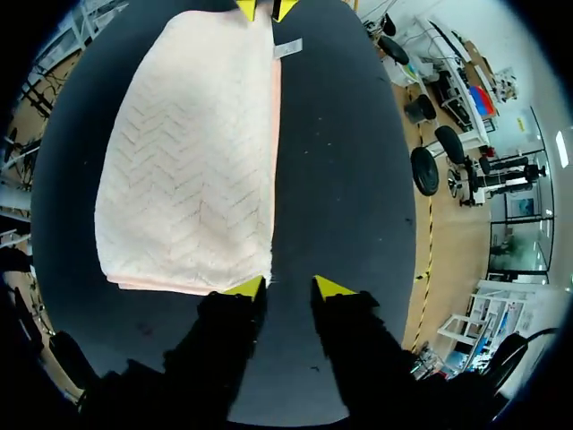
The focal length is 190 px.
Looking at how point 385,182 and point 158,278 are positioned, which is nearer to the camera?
point 158,278

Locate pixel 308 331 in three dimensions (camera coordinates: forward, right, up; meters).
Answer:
(0.199, 0.022, -0.145)

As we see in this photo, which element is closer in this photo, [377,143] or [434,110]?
[377,143]

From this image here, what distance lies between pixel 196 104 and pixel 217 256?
0.477 ft

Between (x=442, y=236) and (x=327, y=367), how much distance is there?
1832mm

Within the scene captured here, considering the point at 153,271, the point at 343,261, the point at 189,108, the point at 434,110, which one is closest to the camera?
the point at 153,271

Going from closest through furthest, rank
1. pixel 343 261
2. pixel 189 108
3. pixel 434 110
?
1. pixel 189 108
2. pixel 343 261
3. pixel 434 110

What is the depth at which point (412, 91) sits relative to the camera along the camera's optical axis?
51.96 inches

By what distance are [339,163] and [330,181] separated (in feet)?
0.09

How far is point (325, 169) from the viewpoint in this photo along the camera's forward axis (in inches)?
8.64

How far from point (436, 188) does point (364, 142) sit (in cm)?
96.0

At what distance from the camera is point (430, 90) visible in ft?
4.90

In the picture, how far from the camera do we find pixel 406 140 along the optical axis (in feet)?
0.91

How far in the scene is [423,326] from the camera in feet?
4.18

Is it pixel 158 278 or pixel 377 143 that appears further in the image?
pixel 377 143

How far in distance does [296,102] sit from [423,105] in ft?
5.28

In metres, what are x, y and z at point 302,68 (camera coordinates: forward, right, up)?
(0.221, 0.017, 0.215)

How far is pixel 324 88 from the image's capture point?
9.04 inches

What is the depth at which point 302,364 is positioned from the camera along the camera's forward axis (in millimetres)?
192

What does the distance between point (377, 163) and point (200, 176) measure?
9.07 inches

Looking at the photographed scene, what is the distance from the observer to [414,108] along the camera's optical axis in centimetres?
116.4

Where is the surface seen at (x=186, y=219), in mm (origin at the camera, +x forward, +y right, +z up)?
(139, -86, -6)

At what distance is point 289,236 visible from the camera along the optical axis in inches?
7.90
